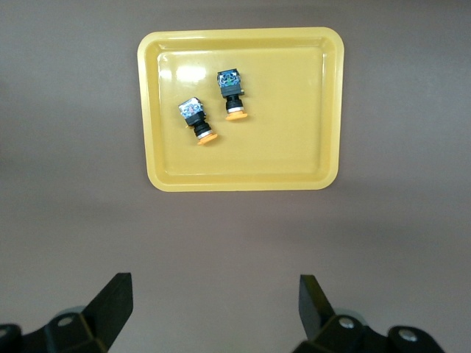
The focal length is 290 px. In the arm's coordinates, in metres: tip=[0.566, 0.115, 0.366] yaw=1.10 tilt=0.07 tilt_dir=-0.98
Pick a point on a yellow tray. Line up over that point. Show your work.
Yellow tray: pixel (243, 181)
Going straight down, the gripper lands at: (236, 174)
Gap right in the image ~ 0.012 m
Gap up in the image ~ -0.011 m
Image right, in the arm's axes = (cos(yaw), sin(yaw)) = (cos(1.10), sin(1.10)) = (0.454, 0.891)
Image up, in the arm's axes = (-sin(yaw), cos(yaw)) = (-0.891, 0.454)
Move = gap right * image right + gap up * image up = 0.012 * (0.454, 0.891) + (-0.011) * (-0.891, 0.454) = (0.015, 0.006) m
Target = tip + move = (0.566, 0.115) + (0.015, 0.006) = (0.581, 0.121) m
Length of the move = sqrt(0.015**2 + 0.006**2) = 0.016 m
Lined up before moving (within 0.02 m)? 0.016 < 0.02, so yes
